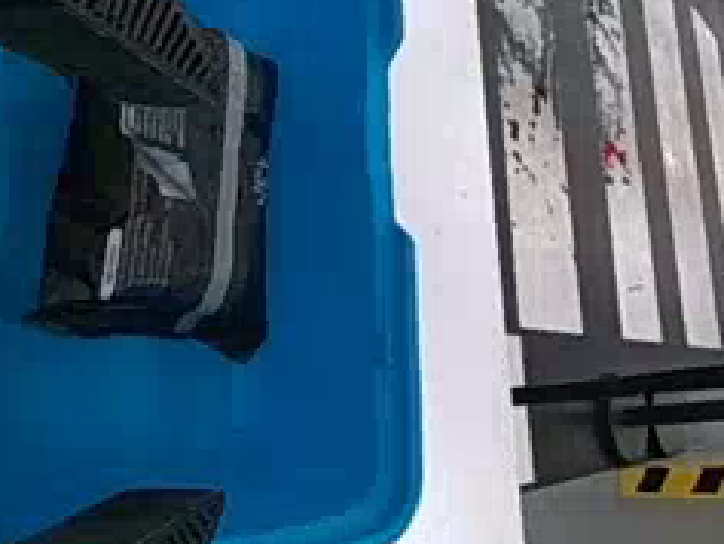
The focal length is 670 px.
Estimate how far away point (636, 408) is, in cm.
228.3
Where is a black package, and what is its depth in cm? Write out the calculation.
Pixel: (157, 249)
Edge pixels: (63, 172), (265, 202)
Size in the image = sqrt((265 - 63)^2 + (202 - 172)^2) = 204 px
True size: about 7.1 cm
Depth = focal length * true size / size in the image = 670 * 7.1 / 204 = 23.3 cm
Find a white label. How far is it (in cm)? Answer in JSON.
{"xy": [114, 233], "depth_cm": 21.3}
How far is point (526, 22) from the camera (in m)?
2.213
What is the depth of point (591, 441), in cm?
212.5
